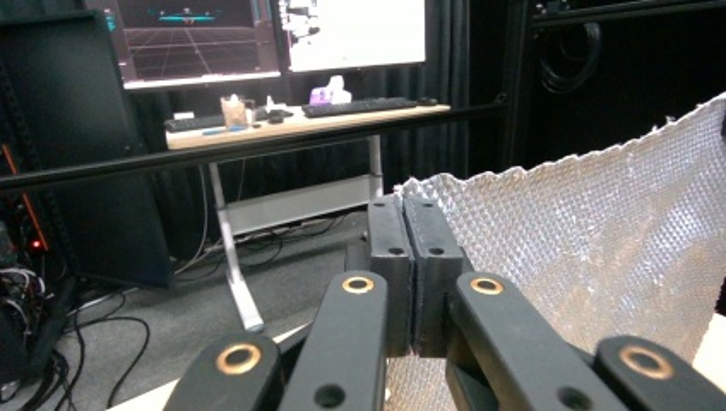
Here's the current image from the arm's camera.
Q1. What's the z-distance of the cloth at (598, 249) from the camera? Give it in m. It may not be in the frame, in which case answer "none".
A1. 0.17 metres

